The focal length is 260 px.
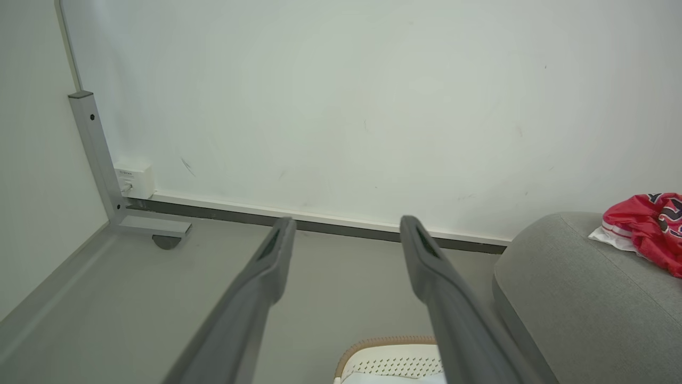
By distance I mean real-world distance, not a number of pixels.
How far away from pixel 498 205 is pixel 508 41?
1.567 feet

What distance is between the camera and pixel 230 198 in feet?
2.593

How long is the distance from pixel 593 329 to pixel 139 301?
899 mm

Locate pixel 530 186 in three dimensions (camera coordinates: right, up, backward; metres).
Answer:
(0.595, 0.053, -0.802)

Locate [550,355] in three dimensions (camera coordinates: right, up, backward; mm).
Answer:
(416, -304, -496)

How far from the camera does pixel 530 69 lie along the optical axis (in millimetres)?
617

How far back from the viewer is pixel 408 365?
0.474 meters

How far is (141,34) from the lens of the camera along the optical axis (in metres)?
0.556

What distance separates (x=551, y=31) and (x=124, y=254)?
1179 millimetres

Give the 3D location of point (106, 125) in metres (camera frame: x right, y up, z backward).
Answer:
(-0.622, 0.208, -0.657)

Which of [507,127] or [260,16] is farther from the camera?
[507,127]

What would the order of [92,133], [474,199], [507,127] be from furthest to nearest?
[474,199]
[507,127]
[92,133]

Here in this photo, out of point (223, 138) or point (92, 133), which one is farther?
point (223, 138)

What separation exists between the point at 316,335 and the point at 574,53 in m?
0.905

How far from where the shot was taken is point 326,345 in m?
0.561

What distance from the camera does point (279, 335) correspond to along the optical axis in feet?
1.844

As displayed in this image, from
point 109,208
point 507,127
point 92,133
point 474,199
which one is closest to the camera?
point 92,133

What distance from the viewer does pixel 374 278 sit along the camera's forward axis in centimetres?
74.8

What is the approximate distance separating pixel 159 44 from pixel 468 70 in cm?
72.3

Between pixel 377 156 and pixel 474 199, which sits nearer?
pixel 377 156

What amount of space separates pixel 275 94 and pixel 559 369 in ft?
2.765

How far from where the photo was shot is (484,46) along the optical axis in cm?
58.9

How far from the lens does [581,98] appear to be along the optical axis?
0.655 metres
